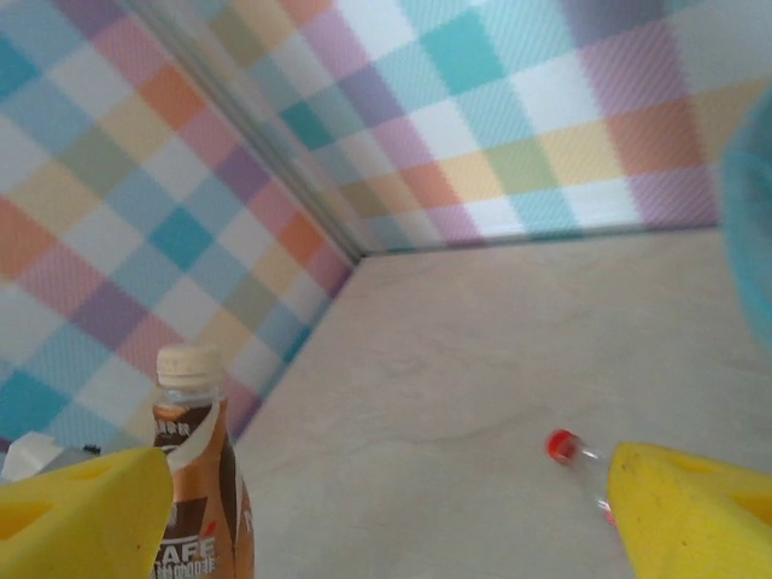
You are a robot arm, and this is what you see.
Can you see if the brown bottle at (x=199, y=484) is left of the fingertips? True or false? True.
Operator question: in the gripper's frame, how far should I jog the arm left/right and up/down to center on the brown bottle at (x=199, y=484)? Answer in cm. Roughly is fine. Left by 9 cm, down by 12 cm.
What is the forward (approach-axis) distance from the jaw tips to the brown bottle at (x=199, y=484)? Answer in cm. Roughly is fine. ~10 cm.
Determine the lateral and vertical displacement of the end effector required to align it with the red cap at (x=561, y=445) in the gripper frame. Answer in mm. Right by 172 mm, down by 263 mm.
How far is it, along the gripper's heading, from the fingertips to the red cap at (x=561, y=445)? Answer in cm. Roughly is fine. ~28 cm.
